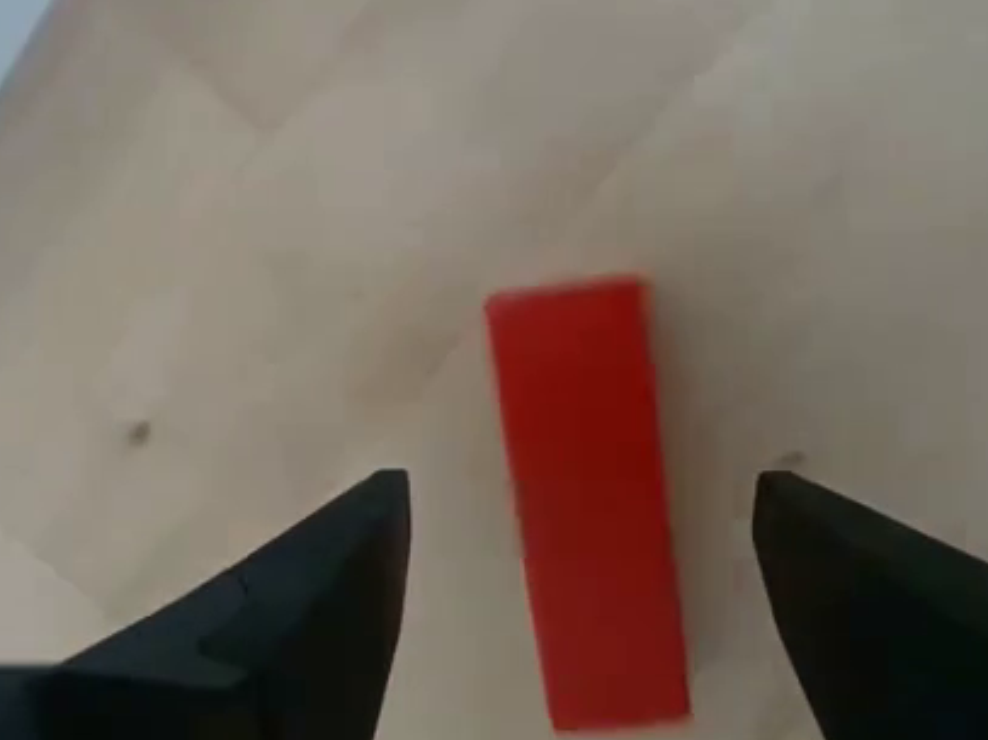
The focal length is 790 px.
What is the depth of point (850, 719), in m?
0.08
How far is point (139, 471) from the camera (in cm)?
14.5
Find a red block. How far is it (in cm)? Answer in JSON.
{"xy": [566, 328], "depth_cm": 11.7}
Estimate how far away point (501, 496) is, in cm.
13.9
